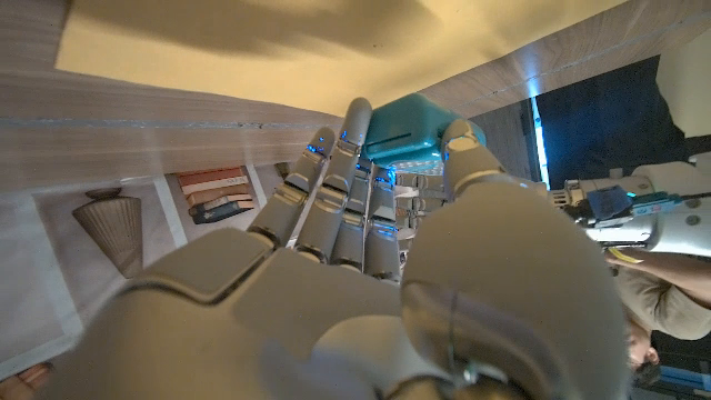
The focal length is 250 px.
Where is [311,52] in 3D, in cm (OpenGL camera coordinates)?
(-2.7, 9.9, -17.2)

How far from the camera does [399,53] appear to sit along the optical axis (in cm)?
20.4

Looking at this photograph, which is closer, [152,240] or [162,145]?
[162,145]

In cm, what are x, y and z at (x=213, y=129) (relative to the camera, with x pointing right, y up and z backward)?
(-15.2, 7.9, -27.4)

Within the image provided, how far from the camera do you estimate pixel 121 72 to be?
14.5 centimetres

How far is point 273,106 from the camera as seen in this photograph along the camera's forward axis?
9.76 inches

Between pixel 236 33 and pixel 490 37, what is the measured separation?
205 millimetres

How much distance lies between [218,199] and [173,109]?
0.311 meters

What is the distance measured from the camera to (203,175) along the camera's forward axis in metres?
0.475

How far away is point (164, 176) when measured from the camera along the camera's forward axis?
432 millimetres

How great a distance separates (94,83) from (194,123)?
97mm

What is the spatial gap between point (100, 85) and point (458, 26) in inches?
9.55

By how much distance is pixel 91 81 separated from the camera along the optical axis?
0.480ft

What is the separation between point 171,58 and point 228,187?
389mm

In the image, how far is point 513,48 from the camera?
246 millimetres

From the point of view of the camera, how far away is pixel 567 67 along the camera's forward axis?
1.244 ft

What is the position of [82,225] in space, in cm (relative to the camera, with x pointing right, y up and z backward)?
(-38.7, -2.5, -35.5)

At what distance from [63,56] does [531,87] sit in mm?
602

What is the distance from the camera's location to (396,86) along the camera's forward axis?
0.915 feet

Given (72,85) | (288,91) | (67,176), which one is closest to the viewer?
(72,85)

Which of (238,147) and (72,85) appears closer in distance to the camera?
(72,85)

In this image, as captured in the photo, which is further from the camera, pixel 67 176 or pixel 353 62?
pixel 67 176

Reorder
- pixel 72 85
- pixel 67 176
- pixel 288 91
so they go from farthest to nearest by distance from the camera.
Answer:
pixel 67 176 > pixel 288 91 > pixel 72 85
